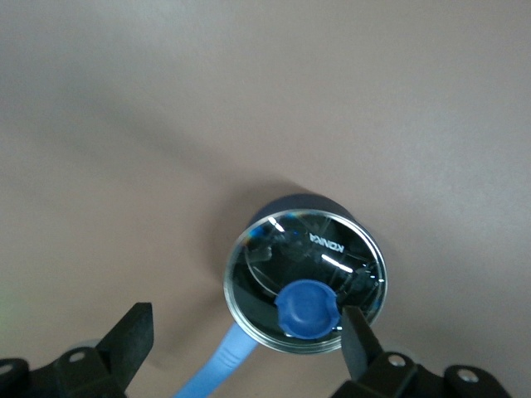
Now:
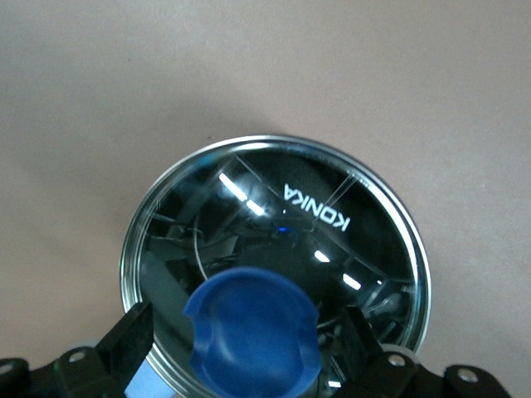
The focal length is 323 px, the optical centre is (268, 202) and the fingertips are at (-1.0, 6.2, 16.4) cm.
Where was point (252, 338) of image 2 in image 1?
[306, 311]
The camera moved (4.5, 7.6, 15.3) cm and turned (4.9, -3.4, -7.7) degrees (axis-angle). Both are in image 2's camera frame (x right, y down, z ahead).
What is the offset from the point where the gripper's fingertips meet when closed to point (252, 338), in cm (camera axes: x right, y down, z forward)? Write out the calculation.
Match in image 1: (306, 311)
Lens distortion: small
With the camera's turn undone = (306, 311) rotated by (-4.9, 3.4, 7.7) degrees = (310, 349)
Parallax in x = 310 - 252 = 58 px
Pixels from centre = 310 - 268 = 42 px
Depth = (focal length * move right - pixels from centre * move ahead) / parallax = (323 * 4.5 - 42 * 15.3) / 58 = (1453.5 - 642.6) / 58 = 810.9 / 58 = 14.0 cm
Right of the camera = (x - centre x) * depth / focal length = (252 - 268) * 14.0 / 323 = -0.7 cm
Down from the camera = (y - centre y) * depth / focal length = (338 - 202) * 14.0 / 323 = 5.9 cm
From the fingertips = (right, down, depth) - fingertips = (-0.7, 5.9, 14.0) - (-1.0, 6.2, 16.4) = (0.3, -0.3, -2.4) cm
Would the fingertips close on that exact spot? yes
